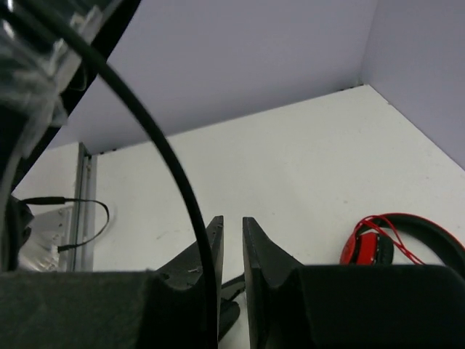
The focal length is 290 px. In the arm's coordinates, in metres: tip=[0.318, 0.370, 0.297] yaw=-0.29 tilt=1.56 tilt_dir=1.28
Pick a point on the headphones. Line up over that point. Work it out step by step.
Headphones: pixel (367, 247)
Spot straight below the gripper: (255, 346)
Offset right in the image ≈ 0.155 m
Offset up in the image ≈ 0.094 m
Image right, in the arm's axes = (cos(yaw), sin(yaw)) = (cos(-0.29), sin(-0.29)) = (0.958, -0.286)
Image up, in the arm's axes = (-sin(yaw), cos(yaw)) = (0.286, 0.958)
Move = offset right * image right + offset up * image up = 0.155 * (0.958, -0.286) + 0.094 * (0.286, 0.958) = (0.175, 0.046) m
Target = tip + move = (0.318, 0.370) + (0.175, 0.046) = (0.493, 0.416) m
Distance to move = sqrt(0.175^2 + 0.046^2) = 0.181 m
Lined up already (within 0.02 m)? 0.181 >= 0.02, so no
